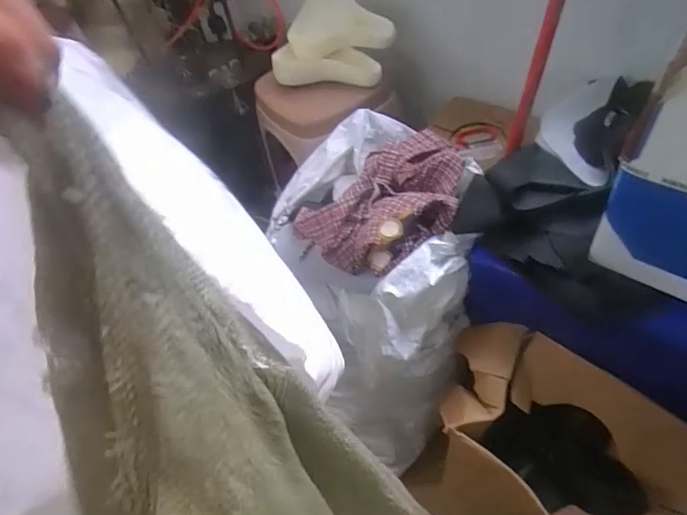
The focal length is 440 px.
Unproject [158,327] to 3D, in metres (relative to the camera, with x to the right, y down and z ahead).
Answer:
(-0.090, 0.034, 0.224)

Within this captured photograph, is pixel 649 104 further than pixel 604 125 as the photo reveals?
No

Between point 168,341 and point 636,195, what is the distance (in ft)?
1.64

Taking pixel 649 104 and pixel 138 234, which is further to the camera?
pixel 649 104

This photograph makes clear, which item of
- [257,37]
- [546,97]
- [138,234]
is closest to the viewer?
[138,234]

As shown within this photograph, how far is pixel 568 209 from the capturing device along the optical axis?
579 millimetres

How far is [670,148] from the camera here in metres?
0.41

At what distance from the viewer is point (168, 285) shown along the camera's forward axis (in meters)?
0.23

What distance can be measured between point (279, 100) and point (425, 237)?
1.905 feet

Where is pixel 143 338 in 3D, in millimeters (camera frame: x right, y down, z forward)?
(-96, 39, 221)

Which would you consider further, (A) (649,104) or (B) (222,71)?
(B) (222,71)

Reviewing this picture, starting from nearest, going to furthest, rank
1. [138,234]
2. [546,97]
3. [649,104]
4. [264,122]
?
[138,234]
[649,104]
[546,97]
[264,122]

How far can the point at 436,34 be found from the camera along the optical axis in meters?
0.97

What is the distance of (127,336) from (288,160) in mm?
958

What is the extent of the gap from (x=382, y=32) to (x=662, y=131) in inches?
26.32

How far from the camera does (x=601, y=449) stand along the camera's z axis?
0.60m

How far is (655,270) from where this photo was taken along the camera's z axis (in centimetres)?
51.6

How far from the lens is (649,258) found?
0.51 meters

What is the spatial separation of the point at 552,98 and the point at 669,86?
1.762ft

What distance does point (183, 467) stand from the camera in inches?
9.12

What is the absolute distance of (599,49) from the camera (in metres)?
0.78

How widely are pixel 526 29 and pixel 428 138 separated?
0.49 meters

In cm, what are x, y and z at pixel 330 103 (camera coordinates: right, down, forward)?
(-2.8, -35.3, 102.1)
